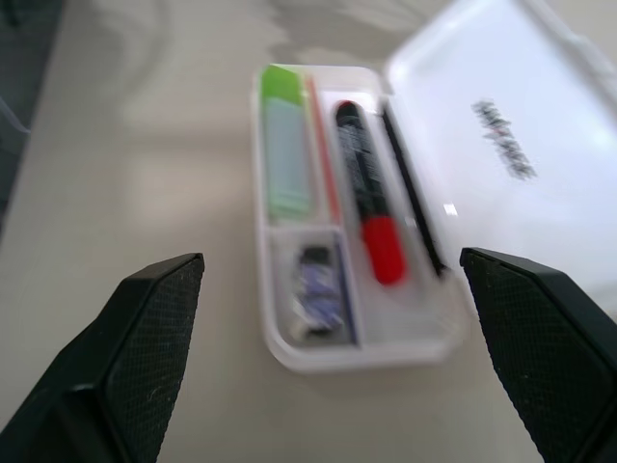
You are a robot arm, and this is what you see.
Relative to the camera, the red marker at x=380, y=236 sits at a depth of 0.20 m.
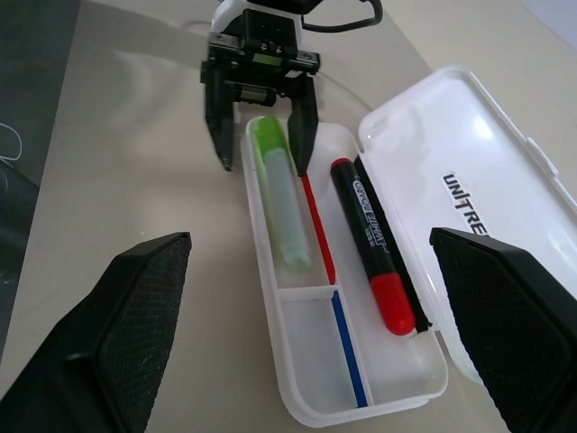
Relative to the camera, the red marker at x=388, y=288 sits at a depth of 0.22 m.
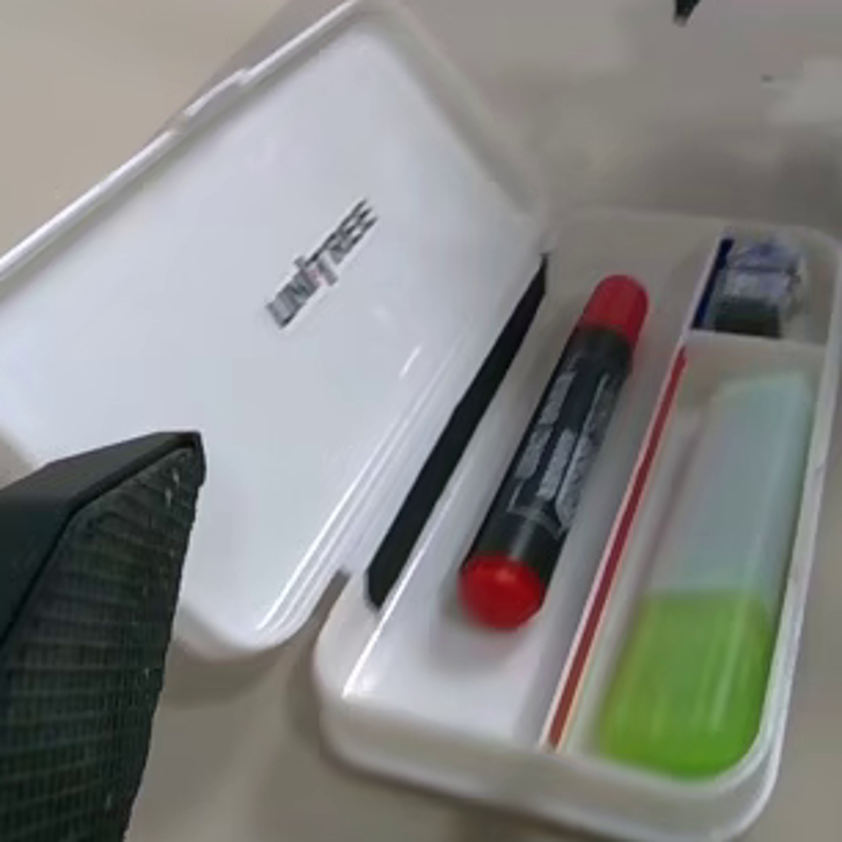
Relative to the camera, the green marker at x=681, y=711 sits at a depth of 0.19 m.
